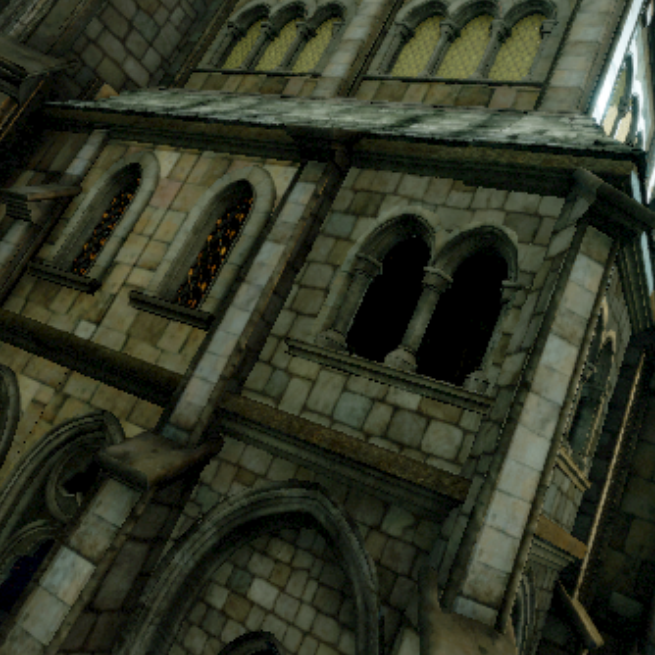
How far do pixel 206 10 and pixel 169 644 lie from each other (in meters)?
12.2

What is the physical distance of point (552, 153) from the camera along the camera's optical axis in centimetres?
626

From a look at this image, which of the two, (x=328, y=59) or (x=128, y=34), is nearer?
(x=328, y=59)

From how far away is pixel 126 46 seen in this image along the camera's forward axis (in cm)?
1273

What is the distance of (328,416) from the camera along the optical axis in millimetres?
6635

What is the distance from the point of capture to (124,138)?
10660 millimetres

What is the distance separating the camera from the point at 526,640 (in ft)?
24.8

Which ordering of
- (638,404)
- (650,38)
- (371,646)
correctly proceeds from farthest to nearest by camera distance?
(650,38), (638,404), (371,646)

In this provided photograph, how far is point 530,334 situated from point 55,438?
19.5ft

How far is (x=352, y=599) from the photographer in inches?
237

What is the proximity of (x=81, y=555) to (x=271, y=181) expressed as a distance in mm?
4795

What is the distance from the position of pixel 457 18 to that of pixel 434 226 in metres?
5.49

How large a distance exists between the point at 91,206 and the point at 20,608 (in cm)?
577

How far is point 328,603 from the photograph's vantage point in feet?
20.2

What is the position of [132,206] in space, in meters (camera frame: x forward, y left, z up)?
(9.74, 2.74, 1.80)

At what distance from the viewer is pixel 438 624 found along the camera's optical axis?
483cm

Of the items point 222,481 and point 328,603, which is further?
point 222,481

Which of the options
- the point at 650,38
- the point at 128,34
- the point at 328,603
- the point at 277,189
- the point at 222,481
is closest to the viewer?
the point at 328,603

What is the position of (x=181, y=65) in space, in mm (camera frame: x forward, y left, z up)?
(13255, 2871, 5379)

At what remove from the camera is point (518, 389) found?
5.34 metres

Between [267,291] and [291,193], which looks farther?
[291,193]

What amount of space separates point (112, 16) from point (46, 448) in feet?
27.3

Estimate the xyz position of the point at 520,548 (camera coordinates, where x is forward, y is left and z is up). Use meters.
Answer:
(5.14, -1.63, -1.83)
